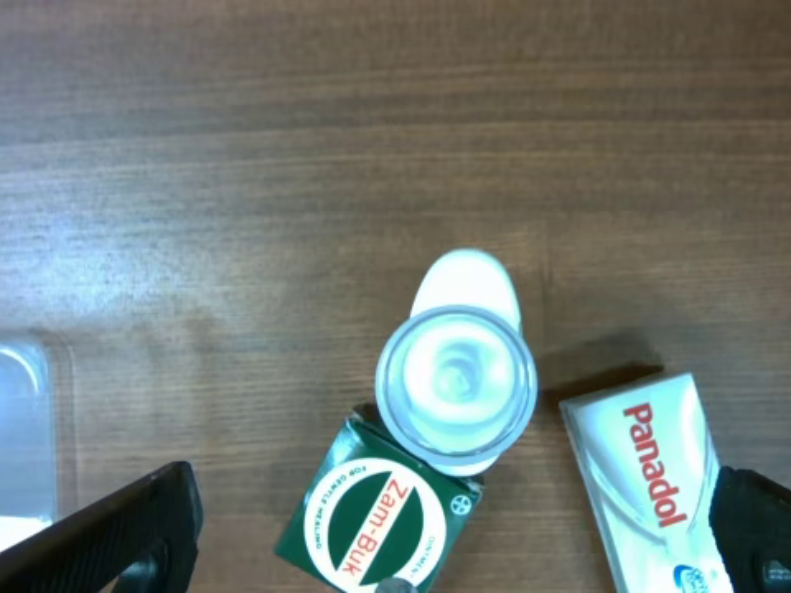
1. wrist view, fingers at the green Zam-Buk ointment box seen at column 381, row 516, up or down?
down
2. How much farther forward along the gripper's pointing direction is the green Zam-Buk ointment box than the fingertips (inches)? Roughly is fine.
3
